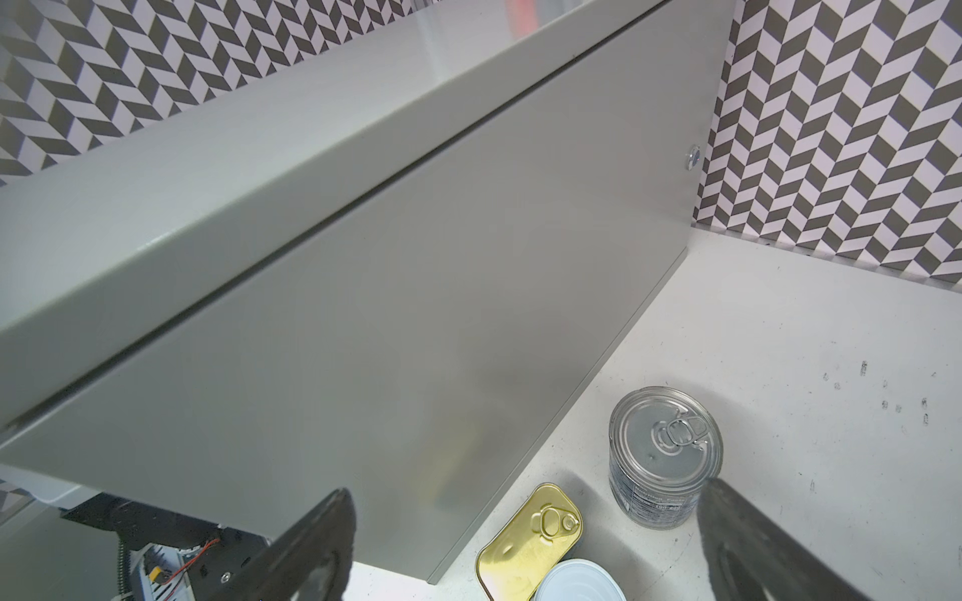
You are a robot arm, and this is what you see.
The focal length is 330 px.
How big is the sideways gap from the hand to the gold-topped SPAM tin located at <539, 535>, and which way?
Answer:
right by 19 mm
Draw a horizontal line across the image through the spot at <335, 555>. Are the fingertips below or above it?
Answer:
above
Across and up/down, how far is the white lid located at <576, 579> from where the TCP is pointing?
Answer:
right by 46 mm, down by 205 mm
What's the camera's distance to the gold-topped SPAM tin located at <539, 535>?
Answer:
298 mm
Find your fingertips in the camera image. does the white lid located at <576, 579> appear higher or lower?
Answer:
lower
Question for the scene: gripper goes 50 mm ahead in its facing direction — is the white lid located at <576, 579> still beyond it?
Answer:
yes
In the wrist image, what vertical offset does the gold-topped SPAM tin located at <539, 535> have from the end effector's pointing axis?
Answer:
down by 207 mm
